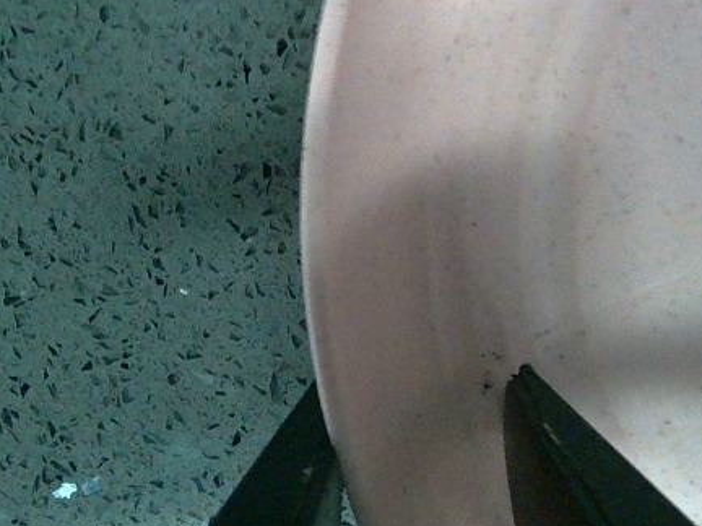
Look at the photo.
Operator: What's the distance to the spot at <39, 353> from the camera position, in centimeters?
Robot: Approximately 11.6 centimeters.
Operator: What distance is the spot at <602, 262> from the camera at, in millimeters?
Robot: It's roughly 101 millimeters from the lens.
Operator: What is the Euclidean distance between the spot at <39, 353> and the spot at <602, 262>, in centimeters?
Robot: About 9.8 centimeters.
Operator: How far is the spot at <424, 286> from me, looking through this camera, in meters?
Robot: Its depth is about 0.094 meters.
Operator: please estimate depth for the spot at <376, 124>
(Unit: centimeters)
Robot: Depth: 8.3 centimeters.
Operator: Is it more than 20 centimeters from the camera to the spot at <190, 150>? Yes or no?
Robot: No.
